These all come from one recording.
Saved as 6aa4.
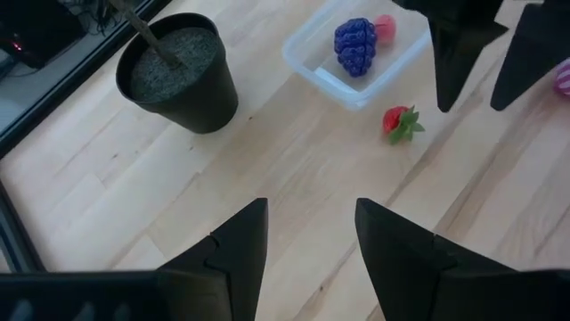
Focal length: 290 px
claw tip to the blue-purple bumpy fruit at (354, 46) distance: 26.4 centimeters
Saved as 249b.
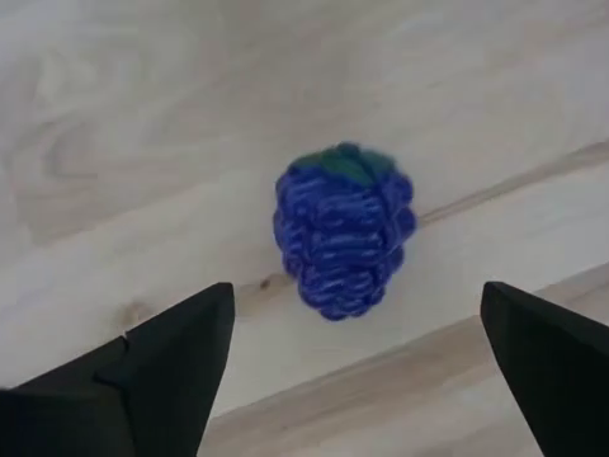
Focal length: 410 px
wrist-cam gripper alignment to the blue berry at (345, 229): 0.4 centimeters to the left, 1.4 centimeters up
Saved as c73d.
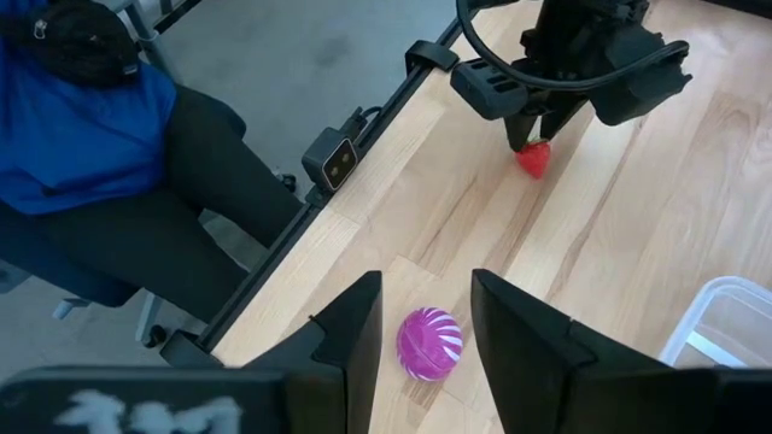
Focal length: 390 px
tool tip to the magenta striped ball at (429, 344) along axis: 14.2 centimeters
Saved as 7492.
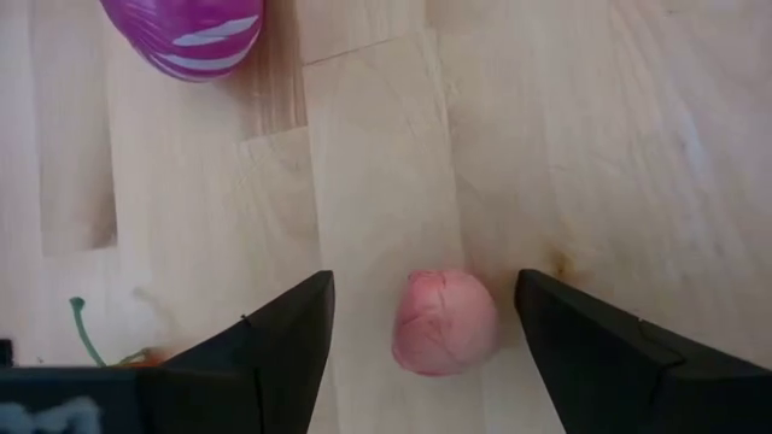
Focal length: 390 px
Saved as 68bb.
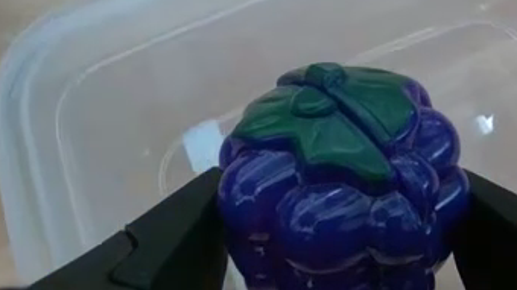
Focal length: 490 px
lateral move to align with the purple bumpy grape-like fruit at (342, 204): 0.4 centimeters to the left
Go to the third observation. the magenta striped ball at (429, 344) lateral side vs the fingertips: Right
